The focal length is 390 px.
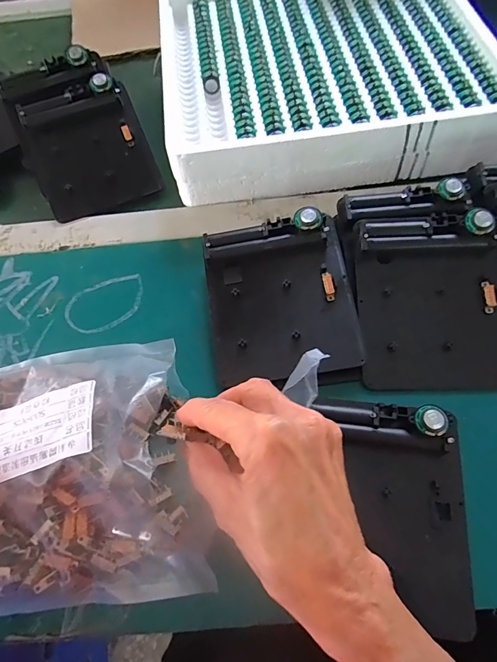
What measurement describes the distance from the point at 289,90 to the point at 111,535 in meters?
0.402

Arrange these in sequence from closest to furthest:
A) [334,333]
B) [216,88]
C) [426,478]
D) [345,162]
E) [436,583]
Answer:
[436,583], [426,478], [334,333], [345,162], [216,88]

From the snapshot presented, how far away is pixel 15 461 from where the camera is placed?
22.5cm

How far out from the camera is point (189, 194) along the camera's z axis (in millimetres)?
370

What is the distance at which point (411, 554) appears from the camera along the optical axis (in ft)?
0.756

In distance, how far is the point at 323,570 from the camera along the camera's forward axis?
0.156 m

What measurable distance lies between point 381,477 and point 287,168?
271mm

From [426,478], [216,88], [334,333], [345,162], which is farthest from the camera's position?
[216,88]

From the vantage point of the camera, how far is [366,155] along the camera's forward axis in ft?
1.178

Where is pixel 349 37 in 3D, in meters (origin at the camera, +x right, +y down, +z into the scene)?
(0.105, -0.305, 0.418)

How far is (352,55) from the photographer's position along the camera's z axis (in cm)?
40.2

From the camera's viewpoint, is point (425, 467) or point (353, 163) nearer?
point (425, 467)

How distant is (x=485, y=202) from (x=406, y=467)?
0.723 feet

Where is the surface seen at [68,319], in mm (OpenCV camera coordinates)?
(-152, -9, 331)

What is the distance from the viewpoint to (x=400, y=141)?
0.349 m

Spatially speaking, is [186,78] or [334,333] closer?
[334,333]

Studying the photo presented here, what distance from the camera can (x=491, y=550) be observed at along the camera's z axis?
9.16 inches

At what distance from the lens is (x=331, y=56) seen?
0.402 metres

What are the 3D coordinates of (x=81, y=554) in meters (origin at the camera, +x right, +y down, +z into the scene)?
(-0.101, 0.136, 0.232)

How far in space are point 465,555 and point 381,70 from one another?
1.371ft

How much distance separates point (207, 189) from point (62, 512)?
286mm

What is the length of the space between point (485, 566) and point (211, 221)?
1.092 ft

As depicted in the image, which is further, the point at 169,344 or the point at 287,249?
the point at 287,249
